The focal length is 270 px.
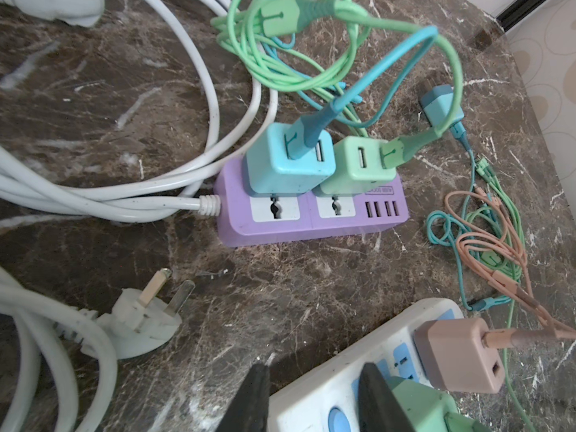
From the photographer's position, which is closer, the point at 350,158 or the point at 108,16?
the point at 350,158

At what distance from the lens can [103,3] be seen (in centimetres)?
18.2

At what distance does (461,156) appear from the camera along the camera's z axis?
0.356 m

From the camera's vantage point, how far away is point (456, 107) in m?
0.121

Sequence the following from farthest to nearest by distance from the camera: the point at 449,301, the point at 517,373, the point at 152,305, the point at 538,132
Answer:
1. the point at 538,132
2. the point at 517,373
3. the point at 449,301
4. the point at 152,305

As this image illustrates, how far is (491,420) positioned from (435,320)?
0.529ft

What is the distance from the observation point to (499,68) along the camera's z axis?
0.500 metres

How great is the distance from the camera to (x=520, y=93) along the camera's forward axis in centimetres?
51.7

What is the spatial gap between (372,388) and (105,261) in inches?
6.02

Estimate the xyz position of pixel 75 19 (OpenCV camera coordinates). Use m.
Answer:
(-0.123, -0.108, 0.175)

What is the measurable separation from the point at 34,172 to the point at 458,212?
0.379 metres

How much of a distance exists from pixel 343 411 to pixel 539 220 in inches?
18.42

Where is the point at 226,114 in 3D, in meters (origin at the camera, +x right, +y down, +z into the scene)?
(-0.046, -0.073, 0.218)

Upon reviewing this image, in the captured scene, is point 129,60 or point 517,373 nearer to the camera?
point 129,60

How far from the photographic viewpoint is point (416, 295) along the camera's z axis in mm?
253

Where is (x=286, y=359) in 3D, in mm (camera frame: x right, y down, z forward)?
(0, 93, 186)

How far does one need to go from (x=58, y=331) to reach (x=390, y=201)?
8.80 inches

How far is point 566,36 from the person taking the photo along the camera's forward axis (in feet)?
1.736

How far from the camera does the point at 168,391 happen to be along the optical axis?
0.511 ft

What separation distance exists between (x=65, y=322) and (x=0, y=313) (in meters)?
0.031

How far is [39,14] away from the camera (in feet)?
0.539

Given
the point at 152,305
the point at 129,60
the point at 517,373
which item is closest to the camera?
the point at 152,305

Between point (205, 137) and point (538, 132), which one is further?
point (538, 132)
